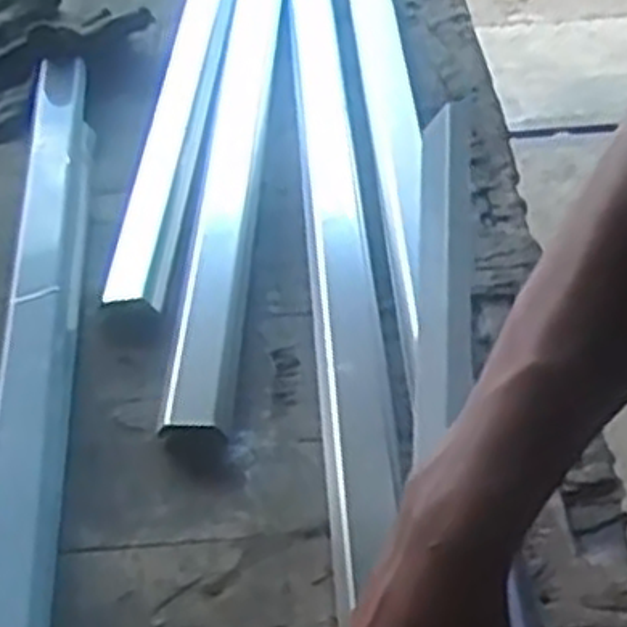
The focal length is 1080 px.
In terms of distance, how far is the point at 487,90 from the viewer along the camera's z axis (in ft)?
3.040

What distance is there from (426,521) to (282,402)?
28.3 cm

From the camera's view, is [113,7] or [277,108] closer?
[277,108]

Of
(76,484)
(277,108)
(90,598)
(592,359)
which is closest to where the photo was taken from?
(592,359)

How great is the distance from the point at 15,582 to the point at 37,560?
0.059 feet

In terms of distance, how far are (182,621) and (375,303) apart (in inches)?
10.35

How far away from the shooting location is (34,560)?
1.935 feet

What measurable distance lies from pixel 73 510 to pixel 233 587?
11.1cm

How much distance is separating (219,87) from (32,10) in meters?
0.230

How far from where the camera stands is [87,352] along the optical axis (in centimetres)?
70.1

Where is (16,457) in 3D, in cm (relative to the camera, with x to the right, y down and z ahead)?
(-17.3, 8.4, 62.8)

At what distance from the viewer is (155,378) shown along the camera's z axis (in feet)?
2.273

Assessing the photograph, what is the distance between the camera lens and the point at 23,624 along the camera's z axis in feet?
1.845

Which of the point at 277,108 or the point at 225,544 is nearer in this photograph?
the point at 225,544

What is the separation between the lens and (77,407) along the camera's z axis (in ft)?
2.212

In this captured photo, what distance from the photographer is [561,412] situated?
15.66 inches

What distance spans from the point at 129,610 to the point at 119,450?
114mm

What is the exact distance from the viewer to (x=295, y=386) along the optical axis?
2.247 ft

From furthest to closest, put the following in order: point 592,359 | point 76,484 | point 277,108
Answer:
1. point 277,108
2. point 76,484
3. point 592,359

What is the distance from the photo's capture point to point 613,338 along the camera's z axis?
402 mm

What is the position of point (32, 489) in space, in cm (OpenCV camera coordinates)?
(-16.2, 10.2, 62.0)

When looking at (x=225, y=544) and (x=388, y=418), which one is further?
(x=388, y=418)

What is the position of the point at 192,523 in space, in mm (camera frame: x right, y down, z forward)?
(-68, 118, 606)
